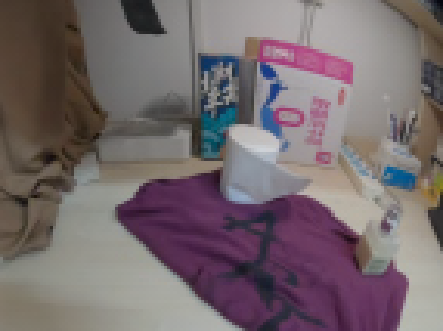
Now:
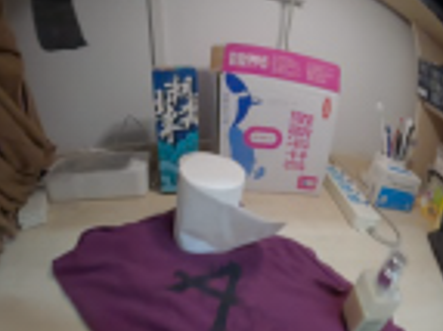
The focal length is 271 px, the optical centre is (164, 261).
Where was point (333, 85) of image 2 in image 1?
[347, 78]
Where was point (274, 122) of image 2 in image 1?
[298, 105]
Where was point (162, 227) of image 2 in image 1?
[210, 182]
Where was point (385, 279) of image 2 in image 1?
[387, 226]
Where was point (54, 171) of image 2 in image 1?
[106, 135]
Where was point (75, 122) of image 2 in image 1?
[119, 94]
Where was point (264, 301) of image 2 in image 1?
[295, 240]
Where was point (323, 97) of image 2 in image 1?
[339, 87]
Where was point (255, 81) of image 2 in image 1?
[284, 71]
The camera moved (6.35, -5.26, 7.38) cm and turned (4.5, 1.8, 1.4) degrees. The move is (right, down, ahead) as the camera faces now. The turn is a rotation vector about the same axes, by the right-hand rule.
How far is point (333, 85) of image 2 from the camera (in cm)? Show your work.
Match in image 1: (347, 78)
Lens distortion: too large to triangulate
Depth by eye ≈ 31.0 cm
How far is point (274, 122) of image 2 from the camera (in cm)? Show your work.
Match in image 1: (298, 105)
Lens distortion: too large to triangulate
Depth by eye ≈ 38.3 cm
